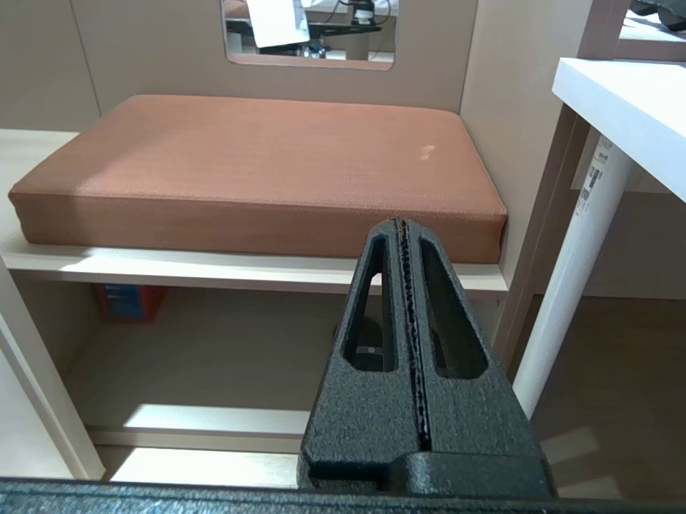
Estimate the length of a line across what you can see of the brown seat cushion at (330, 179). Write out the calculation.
Actual size ≈ 64.4 cm
Endpoints: (36, 165), (494, 188)
Size in pixels = √((494 − 36)² + (188 − 165)²) = 459 px
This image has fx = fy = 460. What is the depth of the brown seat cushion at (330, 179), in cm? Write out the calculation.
Distance = focal length × actual size ÷ size in pixels = 460 × 64.4 ÷ 459 = 64.5 cm
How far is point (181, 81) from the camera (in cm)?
91.6
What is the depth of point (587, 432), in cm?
90.5
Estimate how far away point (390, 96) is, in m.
0.940
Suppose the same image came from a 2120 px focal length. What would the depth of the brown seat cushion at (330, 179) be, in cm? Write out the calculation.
Distance = focal length × actual size ÷ size in pixels = 2120 × 64.4 ÷ 459 = 297.4 cm
